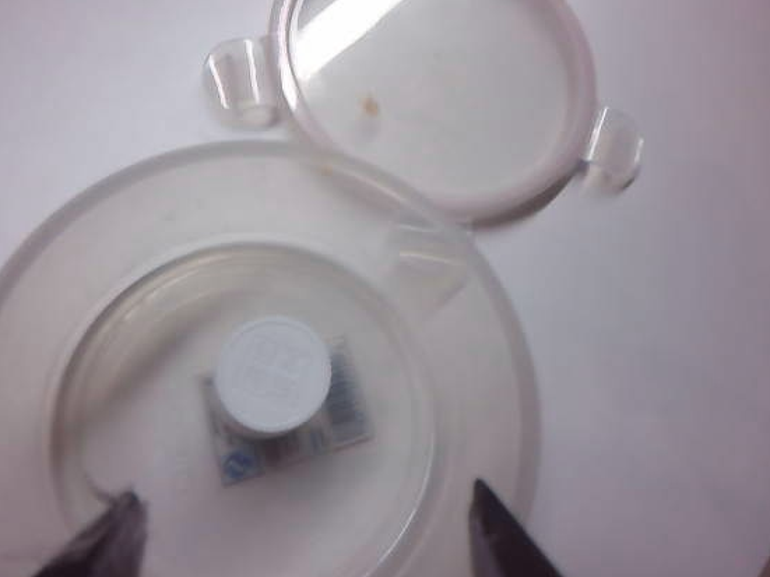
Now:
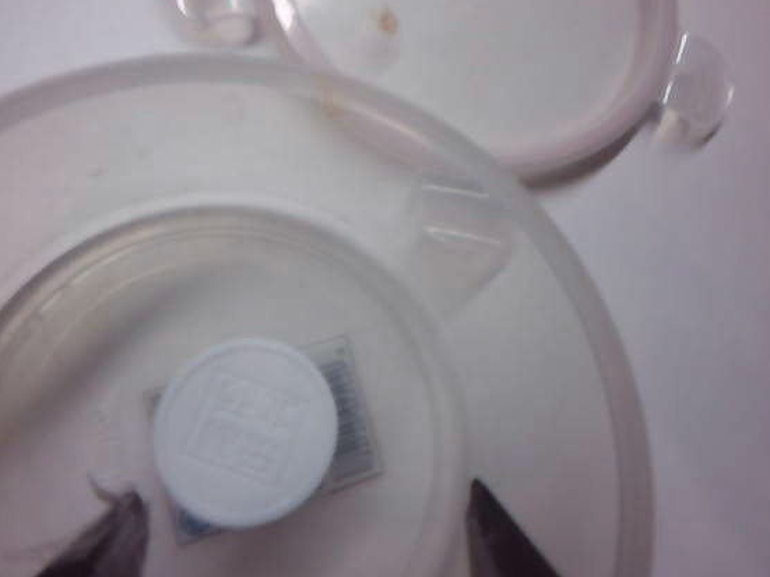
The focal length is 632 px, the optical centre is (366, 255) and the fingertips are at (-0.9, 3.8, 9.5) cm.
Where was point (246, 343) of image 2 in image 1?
[272, 319]
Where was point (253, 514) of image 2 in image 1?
[278, 425]
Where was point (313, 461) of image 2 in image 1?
[316, 394]
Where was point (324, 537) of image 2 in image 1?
[330, 483]
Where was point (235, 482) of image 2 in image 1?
[267, 404]
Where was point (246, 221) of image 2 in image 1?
[271, 253]
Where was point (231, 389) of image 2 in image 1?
[263, 348]
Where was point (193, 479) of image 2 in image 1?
[241, 402]
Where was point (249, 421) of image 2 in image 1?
[275, 368]
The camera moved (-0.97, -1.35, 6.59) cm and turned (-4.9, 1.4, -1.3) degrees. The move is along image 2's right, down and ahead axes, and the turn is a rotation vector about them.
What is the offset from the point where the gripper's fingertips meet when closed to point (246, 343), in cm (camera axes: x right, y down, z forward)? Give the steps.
In image 1: (272, 319)
Lens distortion: small
Corrected for the turn = (272, 319) rotated by (4.9, -1.4, 1.3) degrees = (256, 263)
Parallax in y = 263 - 343 = -80 px
Pixels from centre = 263 - 255 = 8 px
Depth = (focal length * move down - pixels from centre * move ahead) / parallax = (632 * (-1.35) - 8 * 6.59) / (-80) = (-853.2 - 52.72) / (-80) = -905.92 / (-80) = 11.3 cm
Right of the camera = (x - centre x) * depth / focal length = (246 - 366) * 11.3 / 632 = -2.1 cm
Down from the camera = (y - centre y) * depth / focal length = (343 - 255) * 11.3 / 632 = 1.6 cm
Offset = (right, down, depth) - fingertips = (-2.1, 1.6, 11.3) - (-0.9, 3.8, 9.5) = (-1.2, -2.2, 1.8) cm
Between the fingers? no
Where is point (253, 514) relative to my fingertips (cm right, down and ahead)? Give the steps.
In image 1: (278, 425)
Lens distortion: small
Corrected for the turn = (278, 425) rotated by (4.9, -1.4, 1.3) degrees = (261, 367)
Parallax in y = 367 - 514 = -147 px
Pixels from centre = 367 - 255 = 112 px
Depth = (focal length * move down - pixels from centre * move ahead) / parallax = (632 * (-1.35) - 112 * 6.59) / (-147) = (-853.2 - 738.08) / (-147) = -1591.28 / (-147) = 10.8 cm
Right of the camera = (x - centre x) * depth / focal length = (253 - 366) * 10.8 / 632 = -1.9 cm
Down from the camera = (y - centre y) * depth / focal length = (514 - 255) * 10.8 / 632 = 4.4 cm
Offset = (right, down, depth) - fingertips = (-1.9, 4.4, 10.8) - (-0.9, 3.8, 9.5) = (-1.0, 0.6, 1.3) cm
Between the fingers? maybe
